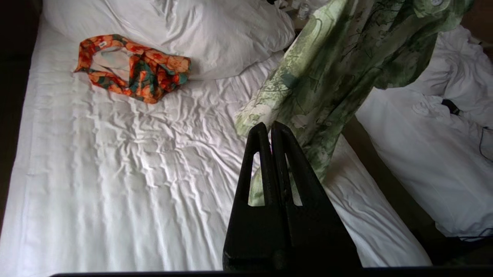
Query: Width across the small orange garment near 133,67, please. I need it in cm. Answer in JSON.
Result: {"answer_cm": 21.1}
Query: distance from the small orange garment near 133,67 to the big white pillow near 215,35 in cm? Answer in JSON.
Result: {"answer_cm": 36.2}
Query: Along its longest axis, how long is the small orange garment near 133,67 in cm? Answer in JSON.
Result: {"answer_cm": 43.1}
